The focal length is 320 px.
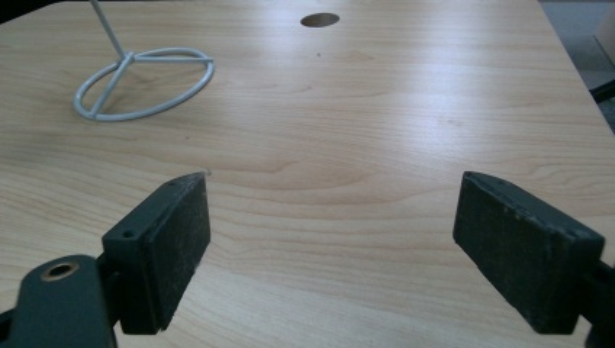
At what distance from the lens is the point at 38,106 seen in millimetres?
309

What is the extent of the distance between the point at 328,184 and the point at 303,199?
1.9 cm

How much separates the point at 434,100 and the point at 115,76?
0.281 m

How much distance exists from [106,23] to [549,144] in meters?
0.362

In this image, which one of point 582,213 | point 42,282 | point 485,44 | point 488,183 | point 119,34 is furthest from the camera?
point 119,34

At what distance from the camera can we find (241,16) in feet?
1.414

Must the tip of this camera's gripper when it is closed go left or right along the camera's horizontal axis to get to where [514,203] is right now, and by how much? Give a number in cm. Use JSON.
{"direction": "right", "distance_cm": 4.2}

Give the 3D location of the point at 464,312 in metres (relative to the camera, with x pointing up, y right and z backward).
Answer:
(-0.061, 0.070, -0.138)

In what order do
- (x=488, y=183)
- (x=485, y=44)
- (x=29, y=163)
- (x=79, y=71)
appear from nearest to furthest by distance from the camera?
(x=488, y=183) < (x=29, y=163) < (x=485, y=44) < (x=79, y=71)

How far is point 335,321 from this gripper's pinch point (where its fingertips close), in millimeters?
66

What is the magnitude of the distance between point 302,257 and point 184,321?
0.063 metres

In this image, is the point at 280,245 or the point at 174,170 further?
the point at 174,170

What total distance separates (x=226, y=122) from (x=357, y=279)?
0.165 metres

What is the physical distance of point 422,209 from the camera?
178 mm

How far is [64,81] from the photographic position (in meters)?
0.342

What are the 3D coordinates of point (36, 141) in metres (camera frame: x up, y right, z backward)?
(0.027, -0.228, -0.265)

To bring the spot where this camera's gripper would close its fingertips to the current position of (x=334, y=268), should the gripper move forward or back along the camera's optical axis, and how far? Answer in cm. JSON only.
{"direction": "forward", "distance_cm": 4.6}

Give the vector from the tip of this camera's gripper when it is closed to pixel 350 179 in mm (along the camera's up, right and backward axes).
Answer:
(3, 19, -87)

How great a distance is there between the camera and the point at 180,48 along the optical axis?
35.9 centimetres

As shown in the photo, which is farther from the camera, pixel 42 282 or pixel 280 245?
pixel 280 245

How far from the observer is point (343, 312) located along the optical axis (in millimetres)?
143

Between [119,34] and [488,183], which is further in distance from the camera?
[119,34]

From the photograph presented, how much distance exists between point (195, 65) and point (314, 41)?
0.132 meters

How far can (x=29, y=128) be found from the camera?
281 mm

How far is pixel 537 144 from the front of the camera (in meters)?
0.205

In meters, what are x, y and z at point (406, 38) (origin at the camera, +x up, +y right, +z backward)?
(0.143, 0.106, -0.333)

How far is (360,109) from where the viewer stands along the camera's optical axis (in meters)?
0.250
